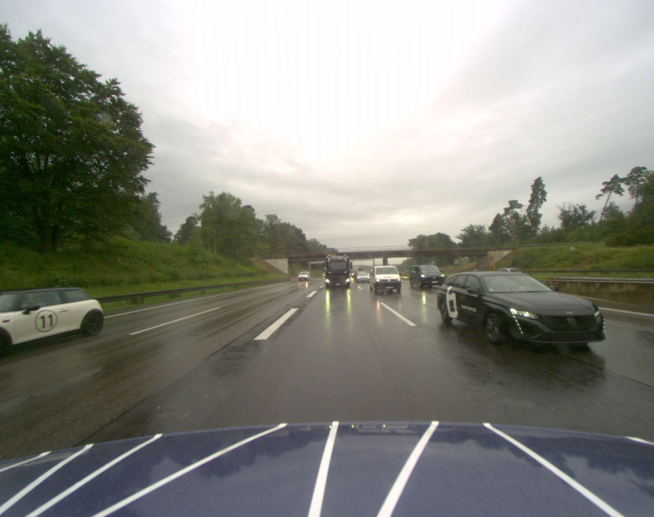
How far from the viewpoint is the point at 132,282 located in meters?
20.8

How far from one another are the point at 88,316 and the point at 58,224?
15615 mm

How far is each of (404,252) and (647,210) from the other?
41434 millimetres

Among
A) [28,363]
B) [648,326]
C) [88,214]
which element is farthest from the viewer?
[88,214]

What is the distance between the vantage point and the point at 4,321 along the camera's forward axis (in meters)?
6.22

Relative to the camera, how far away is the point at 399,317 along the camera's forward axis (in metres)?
9.98

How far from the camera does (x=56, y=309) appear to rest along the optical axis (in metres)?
7.51

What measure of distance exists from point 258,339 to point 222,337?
4.03 feet

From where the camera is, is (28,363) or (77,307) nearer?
(28,363)

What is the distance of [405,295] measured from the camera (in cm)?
1835

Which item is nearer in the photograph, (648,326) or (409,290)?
(648,326)

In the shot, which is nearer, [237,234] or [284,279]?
[237,234]

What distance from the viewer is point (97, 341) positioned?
7.99 meters

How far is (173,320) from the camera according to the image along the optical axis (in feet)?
37.3

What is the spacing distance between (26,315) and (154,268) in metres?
22.8

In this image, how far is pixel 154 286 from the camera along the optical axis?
22309 millimetres

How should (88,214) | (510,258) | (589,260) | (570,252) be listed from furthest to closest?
(510,258), (570,252), (589,260), (88,214)

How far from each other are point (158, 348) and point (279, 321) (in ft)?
12.7

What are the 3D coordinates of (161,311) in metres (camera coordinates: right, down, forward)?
(-8.01, 2.59, 14.46)

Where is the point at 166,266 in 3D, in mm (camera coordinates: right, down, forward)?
(-15502, 896, 29174)

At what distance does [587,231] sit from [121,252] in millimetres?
100130

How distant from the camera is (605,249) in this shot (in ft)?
138

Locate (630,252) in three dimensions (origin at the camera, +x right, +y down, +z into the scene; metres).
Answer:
(39.73, -0.74, 37.38)
